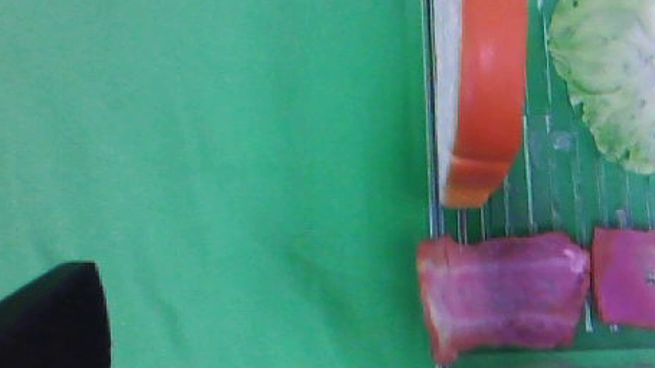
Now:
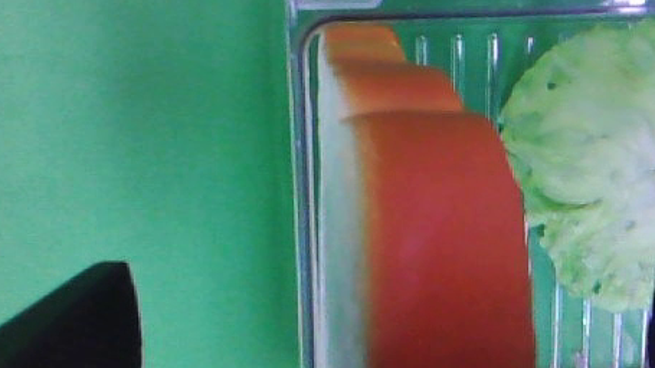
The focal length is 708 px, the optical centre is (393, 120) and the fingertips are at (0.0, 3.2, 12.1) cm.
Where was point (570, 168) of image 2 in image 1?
[596, 64]
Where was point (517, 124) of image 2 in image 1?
[557, 38]
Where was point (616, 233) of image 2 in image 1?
[634, 112]
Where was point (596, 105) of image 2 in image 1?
[604, 14]
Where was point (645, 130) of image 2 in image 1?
[638, 26]
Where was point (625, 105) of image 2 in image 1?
[621, 10]
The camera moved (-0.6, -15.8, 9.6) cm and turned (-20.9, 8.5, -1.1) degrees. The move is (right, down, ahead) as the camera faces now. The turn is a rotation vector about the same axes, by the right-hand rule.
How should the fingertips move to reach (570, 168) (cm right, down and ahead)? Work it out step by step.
Match in image 1: (596, 64)
Lens distortion: small
With the camera's turn undone = (596, 64) rotated by (20.9, -8.5, 1.1) degrees = (503, -207)
Disparity in y = -207 - 168 = -375 px
Pixels from centre = -207 - 120 = -327 px
Depth = (focal length · move down - pixels from centre · move ahead) / disparity = (708 · (-15.8) - (-327) · 9.6) / (-375) = (-11186.4 - (-3139.2)) / (-375) = -8047.2 / (-375) = 21.5 cm
Right of the camera = (x - centre x) · depth / focal length = (570 - 393) · 21.5 / 708 = 5.4 cm
Down from the camera = (y - centre y) · depth / focal length = (168 - 120) · 21.5 / 708 = 1.5 cm
From the fingertips = (right, down, depth) - fingertips = (5.4, 1.5, 21.5) - (0.0, 3.2, 12.1) = (5.4, -1.7, 9.4) cm
Between the fingers? no
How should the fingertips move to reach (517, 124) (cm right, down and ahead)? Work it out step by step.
Match in image 1: (557, 38)
Lens distortion: small
With the camera's turn undone = (557, 38) rotated by (20.9, -8.5, 1.1) degrees = (465, -241)
Disparity in y = -241 - 124 = -365 px
Pixels from centre = -241 - 120 = -361 px
Depth = (focal length · move down - pixels from centre · move ahead) / disparity = (708 · (-15.8) - (-361) · 9.6) / (-365) = (-11186.4 - (-3465.6)) / (-365) = -7720.8 / (-365) = 21.2 cm
Right of the camera = (x - centre x) · depth / focal length = (517 - 393) · 21.2 / 708 = 3.7 cm
Down from the camera = (y - centre y) · depth / focal length = (124 - 120) · 21.2 / 708 = 0.1 cm
From the fingertips = (right, down, depth) - fingertips = (3.7, 0.1, 21.2) - (0.0, 3.2, 12.1) = (3.7, -3.1, 9.1) cm
Between the fingers? no
